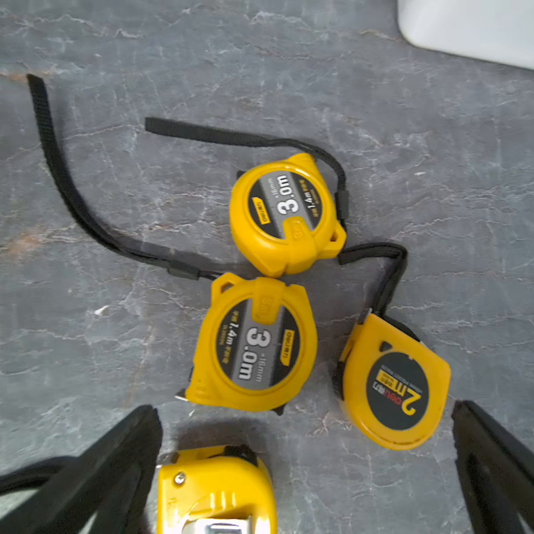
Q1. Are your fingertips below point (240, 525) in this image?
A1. No.

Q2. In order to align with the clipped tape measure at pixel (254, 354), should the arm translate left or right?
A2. Left.

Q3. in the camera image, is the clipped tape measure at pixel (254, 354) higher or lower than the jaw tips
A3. Higher.

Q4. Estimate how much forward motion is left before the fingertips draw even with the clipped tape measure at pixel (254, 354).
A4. 47 mm.

